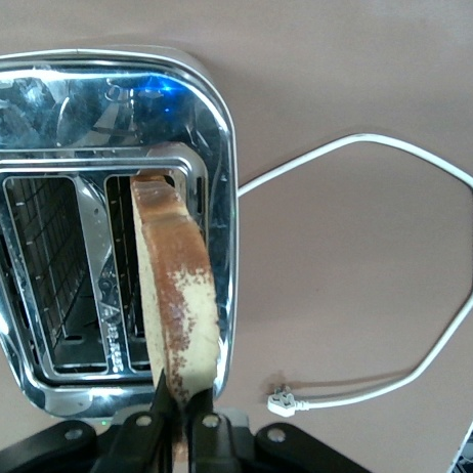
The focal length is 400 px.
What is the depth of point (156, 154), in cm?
20.0
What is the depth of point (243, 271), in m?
0.449
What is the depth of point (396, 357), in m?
0.528
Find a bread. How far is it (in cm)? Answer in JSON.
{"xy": [177, 287], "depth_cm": 12.3}
